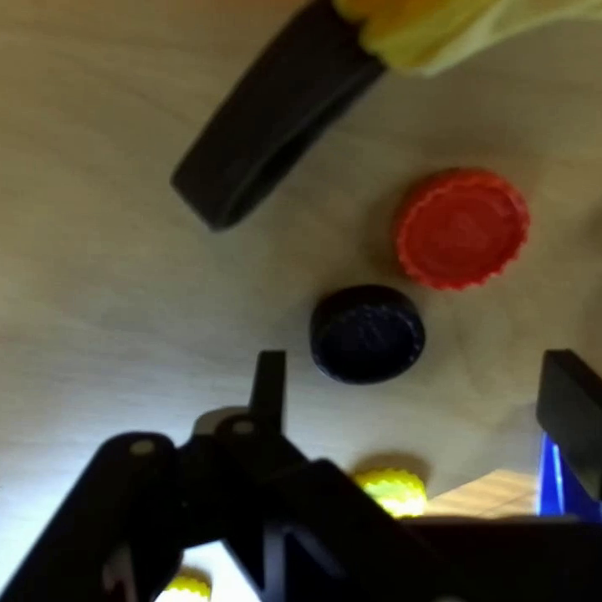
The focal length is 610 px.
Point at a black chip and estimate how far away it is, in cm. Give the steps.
Pixel: (367, 334)
Edges: (310, 334), (425, 334)
Size in pixels = 425 - 310 = 115 px
Actual size ≈ 3.0 cm
Distance = focal length * actual size / size in pixels = 610 * 3.0 / 115 = 15.9 cm
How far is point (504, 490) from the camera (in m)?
0.23
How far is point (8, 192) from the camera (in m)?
0.14
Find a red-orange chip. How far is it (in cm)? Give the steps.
Pixel: (462, 229)
Edges: (392, 229), (528, 229)
Size in pixels = 528 - 392 = 136 px
Actual size ≈ 3.3 cm
Distance = focal length * actual size / size in pixels = 610 * 3.3 / 136 = 14.8 cm
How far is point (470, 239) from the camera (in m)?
0.15
